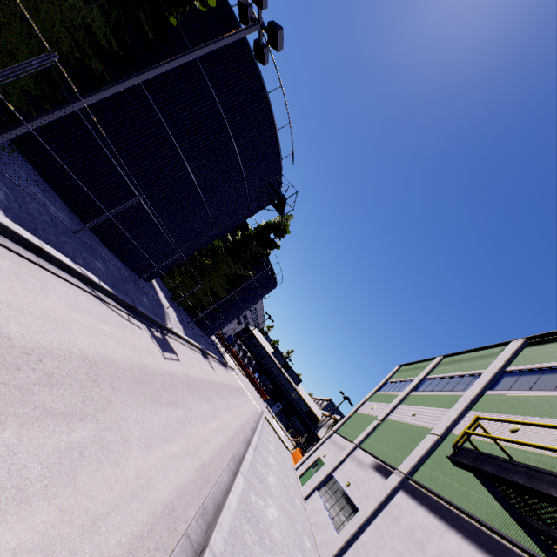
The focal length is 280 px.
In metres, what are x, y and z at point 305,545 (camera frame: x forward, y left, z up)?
(11.35, -1.08, -10.87)

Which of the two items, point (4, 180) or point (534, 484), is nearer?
point (534, 484)

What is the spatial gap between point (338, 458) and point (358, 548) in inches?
373

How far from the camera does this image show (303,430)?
217 ft

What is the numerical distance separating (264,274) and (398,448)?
993 inches

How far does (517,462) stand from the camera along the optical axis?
16.1 ft

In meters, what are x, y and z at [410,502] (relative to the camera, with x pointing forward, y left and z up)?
(11.29, -5.34, -9.08)

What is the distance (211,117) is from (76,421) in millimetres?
15372

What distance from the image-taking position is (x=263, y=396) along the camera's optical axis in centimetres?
6197

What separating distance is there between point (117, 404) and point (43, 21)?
11876 mm

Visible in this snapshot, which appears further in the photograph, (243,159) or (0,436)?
(243,159)

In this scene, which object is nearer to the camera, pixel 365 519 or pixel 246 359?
pixel 365 519

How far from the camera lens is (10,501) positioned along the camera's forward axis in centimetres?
275

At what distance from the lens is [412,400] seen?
20094 millimetres

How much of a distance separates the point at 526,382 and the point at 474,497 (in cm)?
630

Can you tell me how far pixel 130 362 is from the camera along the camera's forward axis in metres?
7.86

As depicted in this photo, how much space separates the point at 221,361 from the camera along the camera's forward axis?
31.3 metres

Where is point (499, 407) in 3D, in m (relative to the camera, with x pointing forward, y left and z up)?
(12.23, -9.72, -5.67)

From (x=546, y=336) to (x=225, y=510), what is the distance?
55.7 feet

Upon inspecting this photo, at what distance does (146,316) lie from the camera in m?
12.7

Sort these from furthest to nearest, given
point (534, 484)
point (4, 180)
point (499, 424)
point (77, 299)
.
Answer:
point (499, 424), point (4, 180), point (77, 299), point (534, 484)

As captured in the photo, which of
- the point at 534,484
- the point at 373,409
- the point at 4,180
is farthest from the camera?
the point at 373,409

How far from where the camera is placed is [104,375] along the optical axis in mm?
6051
